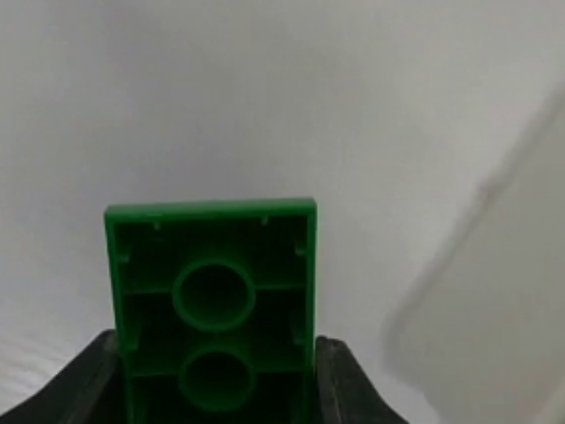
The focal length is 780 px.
<question>Measure the straight-line distance from the point at (123, 381) to the point at (492, 46). In inches, please.</question>
<answer>7.9</answer>
<question>Can you tell how far the point at (492, 46) is from the camera? In inches, please.</question>
<answer>11.0</answer>
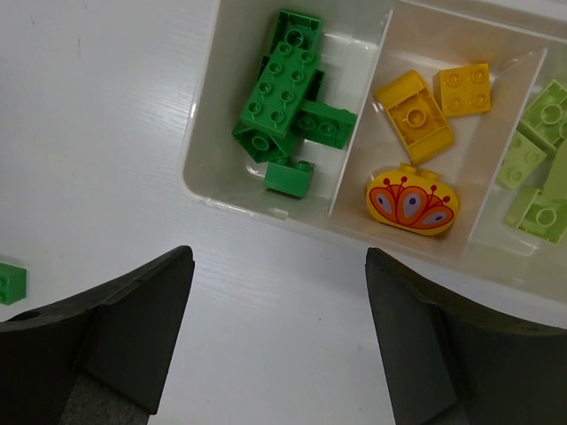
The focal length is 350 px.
<question>Measure the straight-line distance from the point at (116, 169) to the point at (476, 274). In inches, please.</question>
<answer>11.6</answer>
<question>Can you tell how far the point at (112, 266) is from the camera? In inches, please.</question>
<answer>12.9</answer>
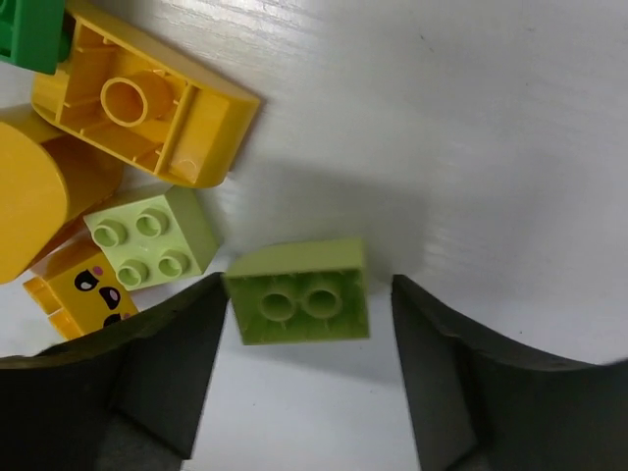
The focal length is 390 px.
<question>Measure the straight-line distance from the point at (124, 278) to the point at (204, 24). In inches, please.</question>
<answer>3.4</answer>
<question>Can you tell how far the point at (204, 24) is from the camera? In inches, please.</question>
<answer>4.5</answer>
